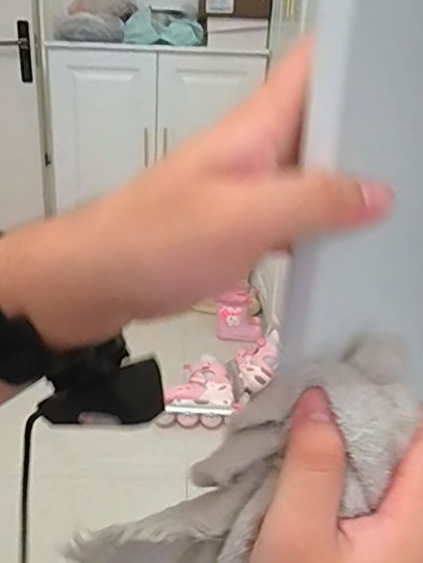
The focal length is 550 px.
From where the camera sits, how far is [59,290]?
227mm

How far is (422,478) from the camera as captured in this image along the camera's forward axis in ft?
0.71

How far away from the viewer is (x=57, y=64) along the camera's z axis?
199.2 centimetres

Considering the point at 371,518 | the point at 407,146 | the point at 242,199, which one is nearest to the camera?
the point at 242,199

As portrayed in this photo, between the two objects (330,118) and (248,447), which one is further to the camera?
(248,447)

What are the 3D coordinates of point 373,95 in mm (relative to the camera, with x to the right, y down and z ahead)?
(153, -176, 536)

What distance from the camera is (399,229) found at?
0.57m

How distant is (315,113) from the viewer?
212 mm

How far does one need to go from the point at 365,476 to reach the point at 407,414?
3.2cm

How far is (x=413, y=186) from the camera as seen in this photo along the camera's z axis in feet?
1.84

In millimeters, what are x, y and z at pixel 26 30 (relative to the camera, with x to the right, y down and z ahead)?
(-712, -964, 2129)

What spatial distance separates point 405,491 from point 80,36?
1988mm

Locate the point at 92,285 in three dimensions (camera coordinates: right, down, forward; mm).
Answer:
(-49, 2, 223)

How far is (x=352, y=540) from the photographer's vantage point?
20.6 cm

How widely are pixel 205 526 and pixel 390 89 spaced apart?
0.45 metres

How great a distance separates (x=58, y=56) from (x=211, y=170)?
1990mm

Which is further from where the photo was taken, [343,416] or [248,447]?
[248,447]

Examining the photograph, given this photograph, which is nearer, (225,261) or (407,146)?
(225,261)

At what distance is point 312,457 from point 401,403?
0.05 m

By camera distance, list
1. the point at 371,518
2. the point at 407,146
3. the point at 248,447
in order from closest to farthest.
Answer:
1. the point at 371,518
2. the point at 248,447
3. the point at 407,146

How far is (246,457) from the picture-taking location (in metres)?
0.24

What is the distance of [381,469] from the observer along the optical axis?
0.702ft

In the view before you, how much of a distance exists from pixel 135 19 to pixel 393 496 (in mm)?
2183
